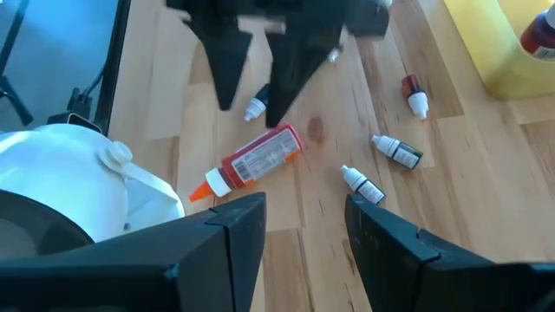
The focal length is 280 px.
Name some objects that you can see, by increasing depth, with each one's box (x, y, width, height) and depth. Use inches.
white kettle: [0, 124, 185, 118]; 6.8 in
yellow plastic bin: [445, 0, 110, 100]; 10.5 in
red bottle with orange cap: [189, 125, 113, 77]; 10.6 in

